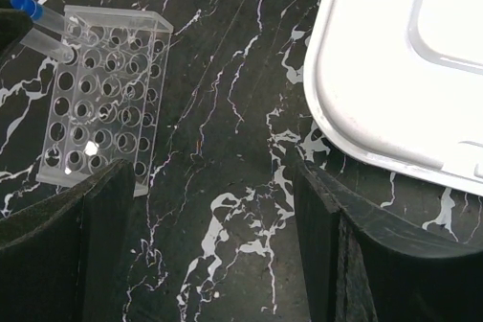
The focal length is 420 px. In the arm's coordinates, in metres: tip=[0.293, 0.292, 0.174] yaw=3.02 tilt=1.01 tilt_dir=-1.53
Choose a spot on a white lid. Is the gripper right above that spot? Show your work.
White lid: pixel (472, 72)
Going straight down, the gripper lands at: (273, 168)
Offset right in the picture ≈ 0.088 m
Offset up in the picture ≈ 0.031 m
Picture right, in the arm's axes = (cos(yaw), sin(yaw)) = (cos(3.02), sin(3.02)) = (-0.993, 0.121)
Picture up, in the arm's axes = (-sin(yaw), cos(yaw)) = (-0.121, -0.993)
Move = offset right · picture right + offset up · picture up = 0.088 · (-0.993, 0.121) + 0.031 · (-0.121, -0.993) = (-0.091, -0.020) m
New position = tip + move = (0.293, 0.292) + (-0.091, -0.020) = (0.202, 0.272) m
Distance to move = √((-0.091)² + (-0.020)²) = 0.093 m
Lined up (within 0.02 m)? 0.093 ≥ 0.02, so no
